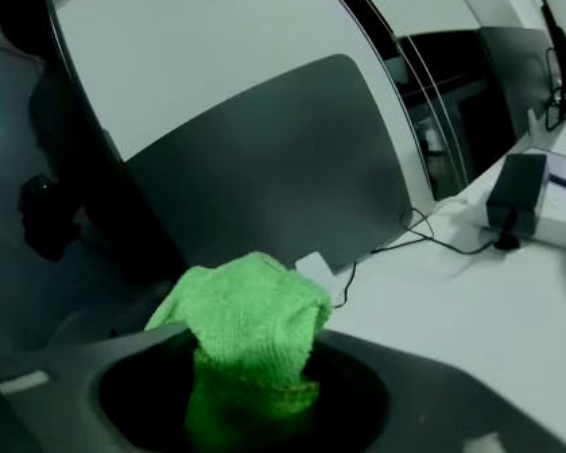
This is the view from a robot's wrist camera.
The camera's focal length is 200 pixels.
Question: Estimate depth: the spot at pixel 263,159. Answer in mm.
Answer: 206

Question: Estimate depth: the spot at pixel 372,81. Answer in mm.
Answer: 418

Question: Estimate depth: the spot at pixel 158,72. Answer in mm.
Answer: 315

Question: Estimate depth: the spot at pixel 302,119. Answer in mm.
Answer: 205

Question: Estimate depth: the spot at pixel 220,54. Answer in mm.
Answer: 337

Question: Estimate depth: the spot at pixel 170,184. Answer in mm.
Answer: 191

